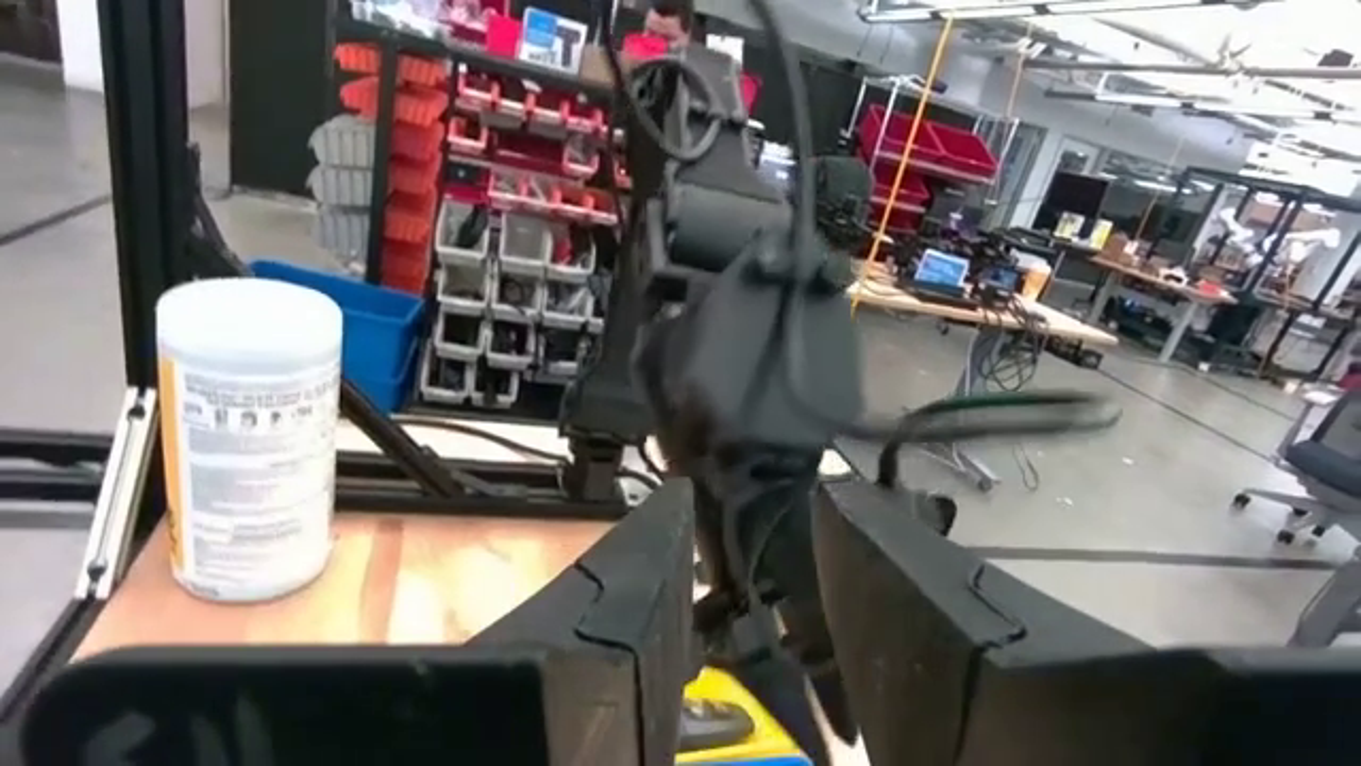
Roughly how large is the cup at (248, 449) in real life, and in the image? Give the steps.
True size: about 23.2 cm
Edges: (248, 277), (248, 603)
Apparent size = 603 - 277 = 326 px
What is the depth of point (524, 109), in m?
2.031
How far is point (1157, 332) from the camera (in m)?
5.951
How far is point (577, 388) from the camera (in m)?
0.630
